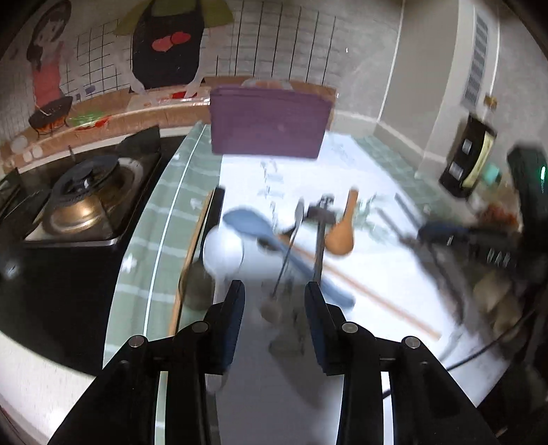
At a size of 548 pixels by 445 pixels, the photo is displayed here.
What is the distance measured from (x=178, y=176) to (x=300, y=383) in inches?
10.10

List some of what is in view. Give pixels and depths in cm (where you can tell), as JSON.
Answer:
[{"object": "wooden spoon", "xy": [340, 234], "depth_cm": 21.7}, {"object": "blue spoon", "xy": [251, 224], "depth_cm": 20.4}, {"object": "gas stove", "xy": [86, 203]}, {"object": "white spoon", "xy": [223, 250], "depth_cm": 19.2}]

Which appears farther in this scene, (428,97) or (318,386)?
(428,97)

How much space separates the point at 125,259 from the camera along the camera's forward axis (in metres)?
0.146

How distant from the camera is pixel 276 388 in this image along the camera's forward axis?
111 mm

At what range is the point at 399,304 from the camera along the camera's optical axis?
0.167m

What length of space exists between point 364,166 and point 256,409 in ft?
1.308

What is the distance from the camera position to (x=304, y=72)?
403 millimetres

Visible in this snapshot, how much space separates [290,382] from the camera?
0.379ft

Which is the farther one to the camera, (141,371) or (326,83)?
(326,83)

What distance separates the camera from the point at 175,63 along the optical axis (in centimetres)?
33.5

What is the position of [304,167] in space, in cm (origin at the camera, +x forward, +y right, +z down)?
(33.1, 4.8, -8.6)

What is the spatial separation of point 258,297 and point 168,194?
0.497 feet

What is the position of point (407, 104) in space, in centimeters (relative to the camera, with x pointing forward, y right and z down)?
(38.6, 31.9, -28.6)

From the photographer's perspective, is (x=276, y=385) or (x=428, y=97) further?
(x=428, y=97)

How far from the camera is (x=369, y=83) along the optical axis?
0.429m

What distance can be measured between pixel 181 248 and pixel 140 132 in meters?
0.215

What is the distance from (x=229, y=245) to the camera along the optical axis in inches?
7.81
